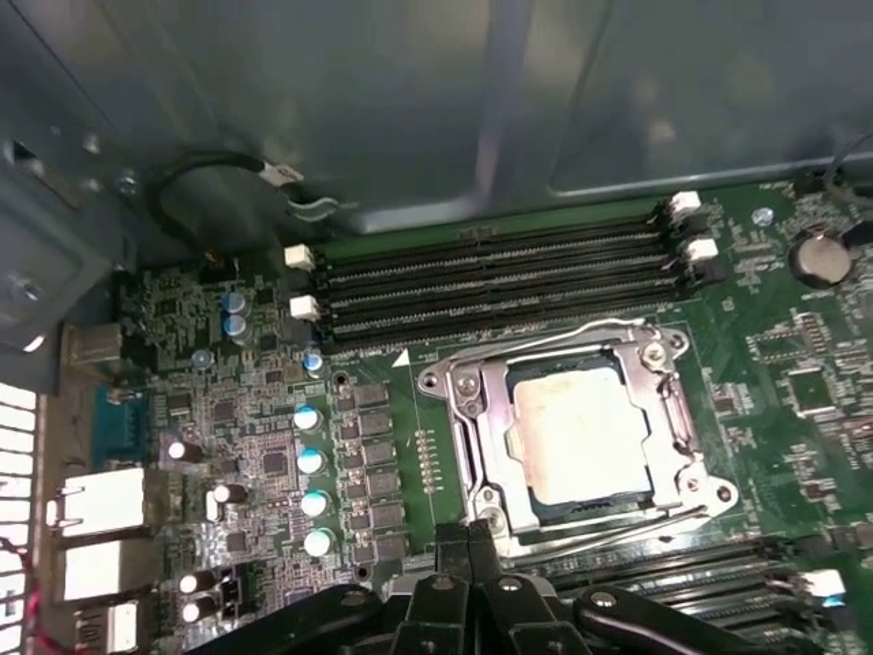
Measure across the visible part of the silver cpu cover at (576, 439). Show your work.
Actual size ≈ 8.3 cm
Edges: (459, 464), (689, 416)
Size in pixels = √((689 − 459)² + (464 − 416)²) = 235 px
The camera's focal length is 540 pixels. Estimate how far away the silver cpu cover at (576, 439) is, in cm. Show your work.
Depth = focal length × actual size / size in pixels = 540 × 8.3 / 235 = 19.1 cm
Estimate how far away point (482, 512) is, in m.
0.18
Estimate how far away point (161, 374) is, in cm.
19.8
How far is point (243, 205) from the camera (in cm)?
18.5
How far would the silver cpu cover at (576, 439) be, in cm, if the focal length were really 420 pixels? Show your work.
Depth = focal length × actual size / size in pixels = 420 × 8.3 / 235 = 14.8 cm
